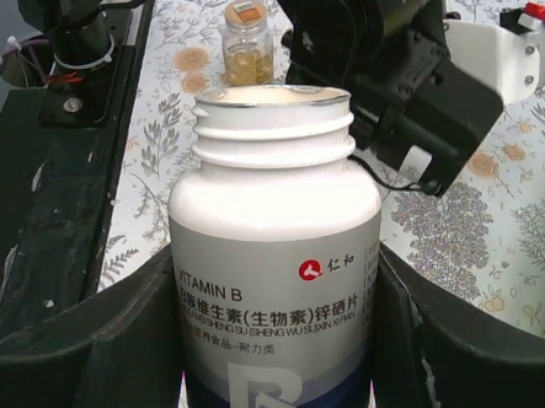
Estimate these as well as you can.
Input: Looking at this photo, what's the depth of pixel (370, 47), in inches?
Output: Depth: 9.1 in.
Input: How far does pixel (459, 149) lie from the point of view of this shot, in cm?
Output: 25.8 cm from the camera.
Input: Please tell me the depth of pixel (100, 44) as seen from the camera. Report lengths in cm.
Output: The camera is 50.8 cm from pixel (100, 44).
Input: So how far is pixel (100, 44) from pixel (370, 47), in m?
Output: Best guess: 0.372 m.
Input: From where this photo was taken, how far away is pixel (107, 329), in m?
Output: Pixel (107, 329) sits about 0.082 m away.
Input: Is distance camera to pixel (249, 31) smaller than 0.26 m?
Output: no
